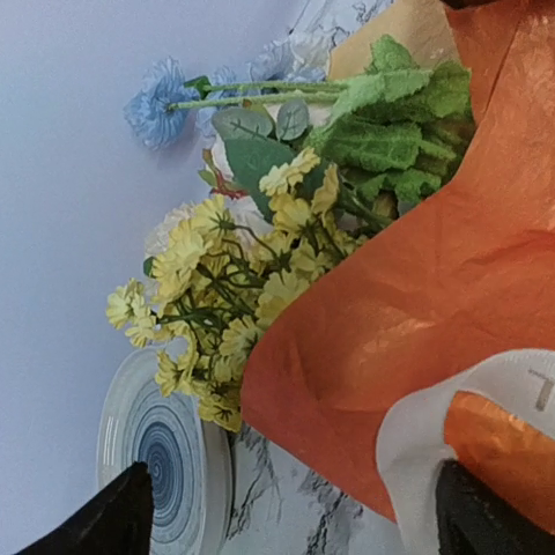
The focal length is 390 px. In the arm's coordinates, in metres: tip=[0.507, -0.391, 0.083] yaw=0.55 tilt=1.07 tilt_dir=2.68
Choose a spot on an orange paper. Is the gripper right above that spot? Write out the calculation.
Orange paper: pixel (527, 253)
Spot straight below the gripper: (353, 479)
Offset right in the picture: about 0.062 m
Offset up in the picture: about 0.061 m
Picture right, in the arm's axes = (cos(yaw), sin(yaw)) = (cos(0.55), sin(0.55)) = (0.853, 0.523)
Picture up, in the arm's axes = (-sin(yaw), cos(yaw)) = (-0.523, 0.853)
Move = offset right * picture right + offset up * picture up = 0.062 * (0.853, 0.523) + 0.061 * (-0.523, 0.853) = (0.021, 0.084) m
Target = tip + move = (0.507, -0.391) + (0.021, 0.084) = (0.528, -0.307) m
Length of the move = sqrt(0.021^2 + 0.084^2) = 0.087 m
Lined up (within 0.02 m)? 0.087 >= 0.02, so no
